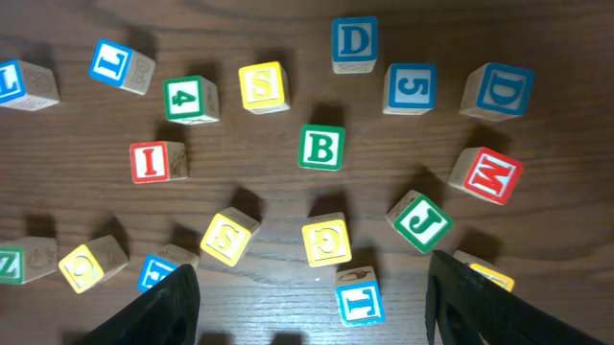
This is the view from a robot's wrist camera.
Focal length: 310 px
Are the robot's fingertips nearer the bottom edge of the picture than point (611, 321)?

Nope.

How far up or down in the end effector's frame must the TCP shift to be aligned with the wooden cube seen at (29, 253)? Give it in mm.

95mm down.

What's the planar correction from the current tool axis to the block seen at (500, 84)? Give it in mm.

127mm right / 39mm up.

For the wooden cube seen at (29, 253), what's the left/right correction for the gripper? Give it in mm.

225mm left.

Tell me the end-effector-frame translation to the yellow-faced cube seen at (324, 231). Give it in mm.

14mm right / 57mm down / 109mm forward.

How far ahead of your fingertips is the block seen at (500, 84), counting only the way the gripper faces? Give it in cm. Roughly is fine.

About 13cm.

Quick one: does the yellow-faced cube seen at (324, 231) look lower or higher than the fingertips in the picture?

Higher.

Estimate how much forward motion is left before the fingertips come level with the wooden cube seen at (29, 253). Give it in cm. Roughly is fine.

About 13cm.

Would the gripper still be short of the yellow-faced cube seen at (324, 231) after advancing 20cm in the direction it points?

Nope.

